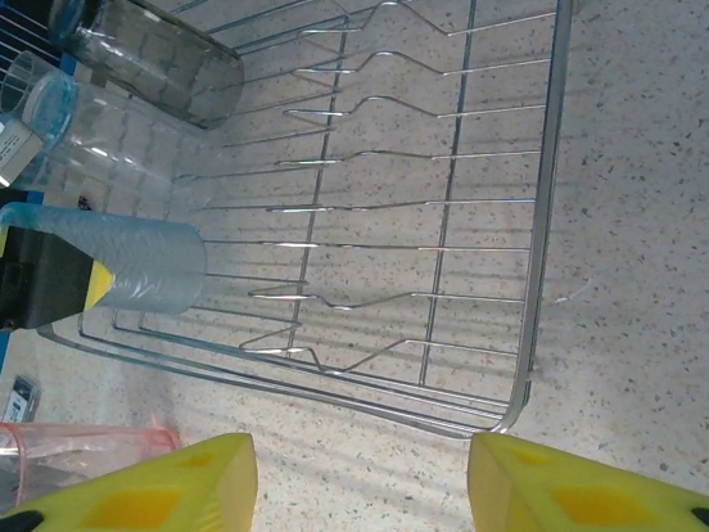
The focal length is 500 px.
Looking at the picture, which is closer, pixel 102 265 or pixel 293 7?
pixel 102 265

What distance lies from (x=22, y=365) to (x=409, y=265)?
1.848 ft

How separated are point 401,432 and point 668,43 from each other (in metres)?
0.29

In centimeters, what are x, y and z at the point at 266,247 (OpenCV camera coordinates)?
(-7.7, -1.6, 44.0)

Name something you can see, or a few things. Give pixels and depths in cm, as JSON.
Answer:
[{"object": "dish rack", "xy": [545, 215], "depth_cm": 20.1}]

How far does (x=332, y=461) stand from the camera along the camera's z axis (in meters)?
0.36

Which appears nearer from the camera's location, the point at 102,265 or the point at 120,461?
the point at 102,265

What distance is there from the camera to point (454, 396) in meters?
0.32

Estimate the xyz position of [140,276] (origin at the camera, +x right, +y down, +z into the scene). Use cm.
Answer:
(-16.8, 0.9, 39.4)

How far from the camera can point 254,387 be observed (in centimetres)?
41.3

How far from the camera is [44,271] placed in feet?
1.00

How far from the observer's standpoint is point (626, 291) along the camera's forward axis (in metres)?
0.28

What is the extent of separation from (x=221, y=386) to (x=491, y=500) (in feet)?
1.27

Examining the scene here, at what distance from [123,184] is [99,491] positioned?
41.1 cm

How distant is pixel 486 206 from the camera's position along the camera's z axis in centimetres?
33.5

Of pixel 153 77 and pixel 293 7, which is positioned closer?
pixel 153 77

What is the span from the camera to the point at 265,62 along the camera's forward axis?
1.619 ft

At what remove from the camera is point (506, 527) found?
7.1 centimetres
